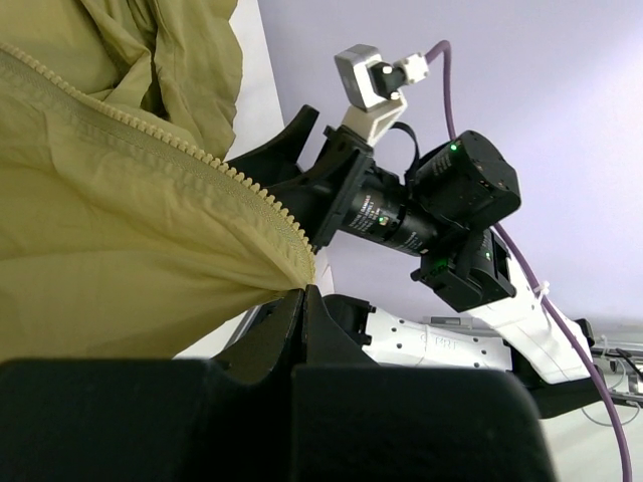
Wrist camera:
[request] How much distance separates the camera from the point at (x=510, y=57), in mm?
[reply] 553 mm
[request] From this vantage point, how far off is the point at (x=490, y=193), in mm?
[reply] 283 mm
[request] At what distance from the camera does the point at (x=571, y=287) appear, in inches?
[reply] 28.7 in
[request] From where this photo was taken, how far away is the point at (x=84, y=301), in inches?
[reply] 6.4 in
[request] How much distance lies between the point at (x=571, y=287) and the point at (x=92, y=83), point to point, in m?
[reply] 0.801 m
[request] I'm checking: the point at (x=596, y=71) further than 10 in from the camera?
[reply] yes
